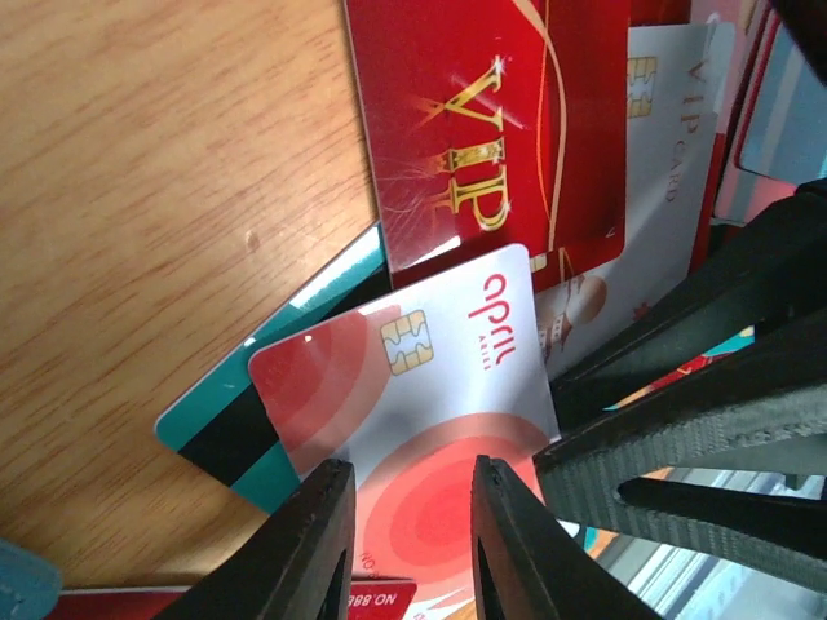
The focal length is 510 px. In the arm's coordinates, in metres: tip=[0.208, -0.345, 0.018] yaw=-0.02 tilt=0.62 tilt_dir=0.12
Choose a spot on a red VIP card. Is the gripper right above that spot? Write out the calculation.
Red VIP card: at (495, 97)
Going straight down, the gripper lands at: (399, 471)
Gap right in the image ≈ 0.020 m
Gap up in the image ≈ 0.068 m
Image right, in the arm's axes = (cos(yaw), sin(yaw)) = (cos(-0.02), sin(-0.02)) = (1.000, -0.020)
Image up, in the arm's axes = (-sin(yaw), cos(yaw)) = (0.020, 1.000)
Move = gap right * image right + gap up * image up = 0.020 * (1.000, -0.020) + 0.068 * (0.020, 1.000) = (0.021, 0.068) m
Goal = tip + move = (0.208, -0.345) + (0.021, 0.068) = (0.229, -0.277) m
Distance to move = sqrt(0.021^2 + 0.068^2) = 0.071 m
Lined up (within 0.02 m)? 0.071 >= 0.02, so no
